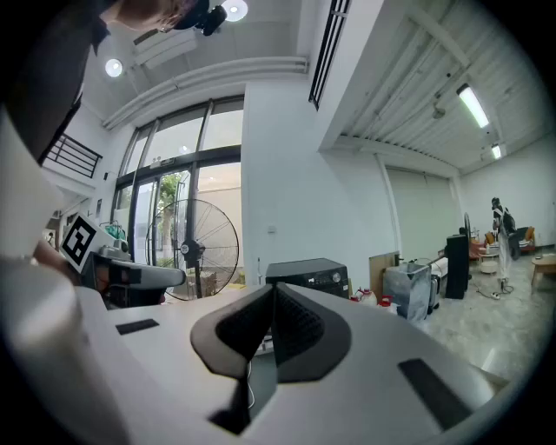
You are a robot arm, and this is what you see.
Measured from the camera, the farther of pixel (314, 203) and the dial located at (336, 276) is pixel (314, 203).
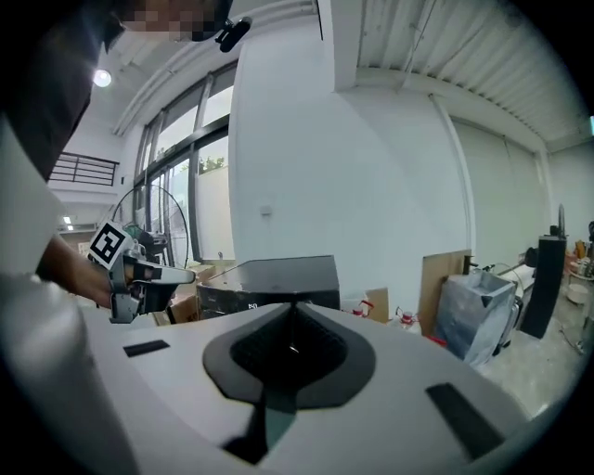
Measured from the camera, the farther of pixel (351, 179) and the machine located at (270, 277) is pixel (351, 179).
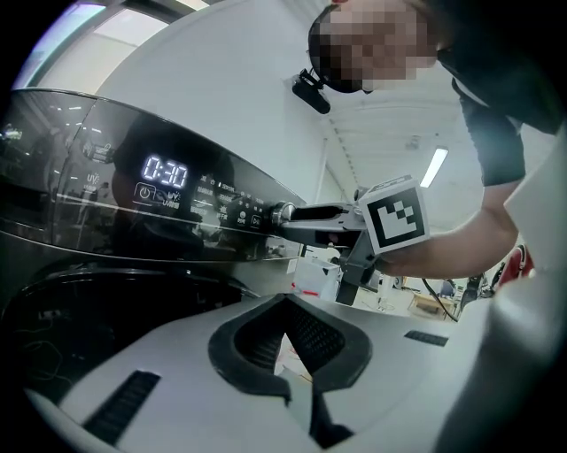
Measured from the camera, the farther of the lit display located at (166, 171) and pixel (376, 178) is pixel (376, 178).
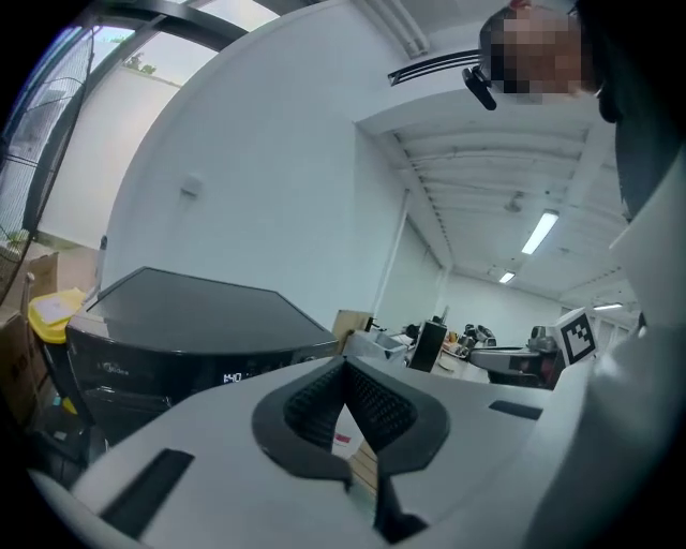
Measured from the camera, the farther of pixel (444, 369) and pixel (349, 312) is pixel (444, 369).
